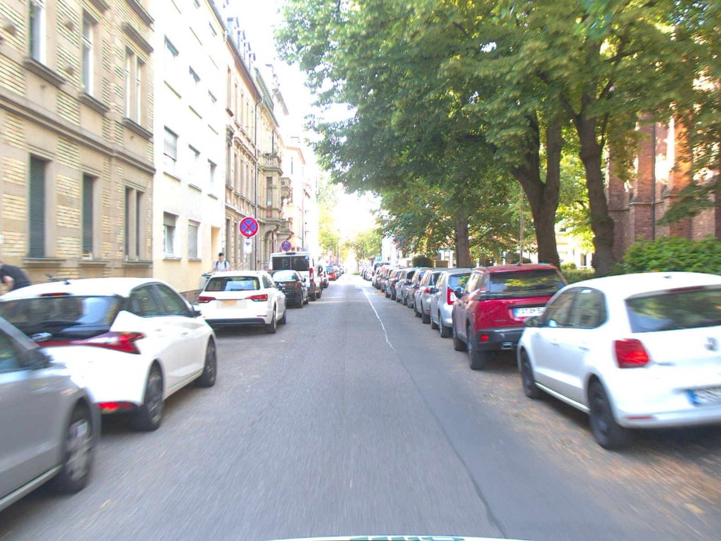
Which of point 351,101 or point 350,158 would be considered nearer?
point 351,101

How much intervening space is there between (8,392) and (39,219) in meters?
11.5

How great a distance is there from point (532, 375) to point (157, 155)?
16665 mm

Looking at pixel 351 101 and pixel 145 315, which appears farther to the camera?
pixel 351 101

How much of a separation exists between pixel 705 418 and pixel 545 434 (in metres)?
1.53

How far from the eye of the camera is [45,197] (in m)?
15.1

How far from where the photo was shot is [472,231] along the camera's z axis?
5528cm

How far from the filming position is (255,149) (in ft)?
154

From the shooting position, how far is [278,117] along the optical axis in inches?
2417

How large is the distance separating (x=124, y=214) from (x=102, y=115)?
2.71 metres

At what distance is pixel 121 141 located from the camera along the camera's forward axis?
19255 mm

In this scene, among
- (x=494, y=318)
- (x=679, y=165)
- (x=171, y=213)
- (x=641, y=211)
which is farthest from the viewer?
(x=641, y=211)

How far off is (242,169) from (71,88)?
26.0 meters

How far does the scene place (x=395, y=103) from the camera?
1933 centimetres

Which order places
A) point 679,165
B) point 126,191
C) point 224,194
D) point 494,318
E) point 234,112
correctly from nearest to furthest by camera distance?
point 494,318 < point 679,165 < point 126,191 < point 224,194 < point 234,112

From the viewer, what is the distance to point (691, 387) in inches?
238

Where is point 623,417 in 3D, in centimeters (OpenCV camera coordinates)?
(225, 120, 621)

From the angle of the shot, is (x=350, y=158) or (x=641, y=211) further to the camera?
(x=641, y=211)

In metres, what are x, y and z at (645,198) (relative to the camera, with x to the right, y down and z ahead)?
(17.28, -4.18, 43.80)

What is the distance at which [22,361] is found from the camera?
444 cm

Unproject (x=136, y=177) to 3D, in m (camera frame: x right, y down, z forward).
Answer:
(-6.33, -2.51, 20.61)

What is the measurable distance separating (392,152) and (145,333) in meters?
21.3

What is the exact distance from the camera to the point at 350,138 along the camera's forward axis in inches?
1095
